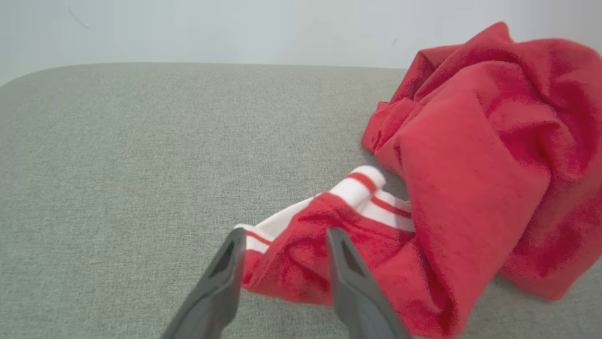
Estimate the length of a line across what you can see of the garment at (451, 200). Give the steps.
Physical size ≈ 16.8 cm
Edges: (369, 120), (553, 299)
Size in the image = √((553 − 369)² + (299 − 120)²) = 257 px
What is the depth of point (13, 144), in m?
0.234
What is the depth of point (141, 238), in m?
0.175
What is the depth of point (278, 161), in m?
0.226
